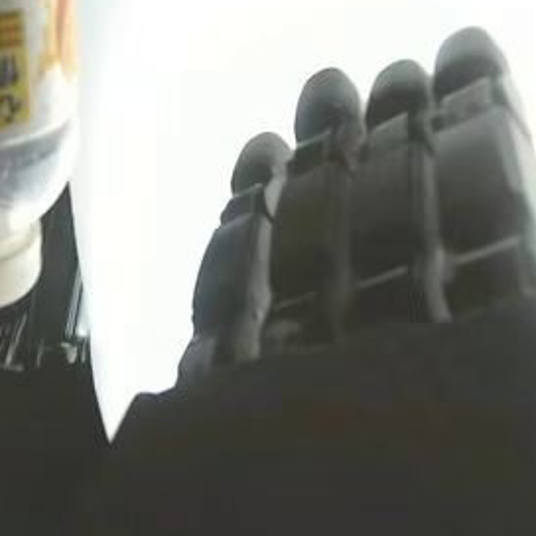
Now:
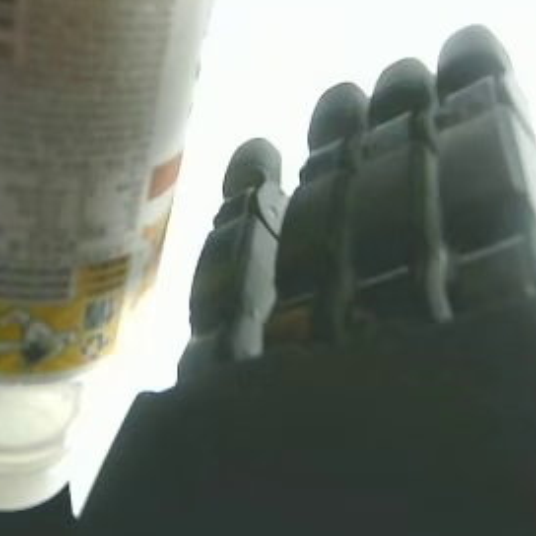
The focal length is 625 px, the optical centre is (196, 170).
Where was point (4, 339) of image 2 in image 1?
out of view
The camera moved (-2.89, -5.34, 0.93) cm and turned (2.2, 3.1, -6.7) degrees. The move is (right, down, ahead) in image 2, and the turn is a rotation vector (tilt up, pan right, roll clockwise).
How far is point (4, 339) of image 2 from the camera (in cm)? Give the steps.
Match in image 1: out of view, so can't triangulate
Depth: about 12.6 cm
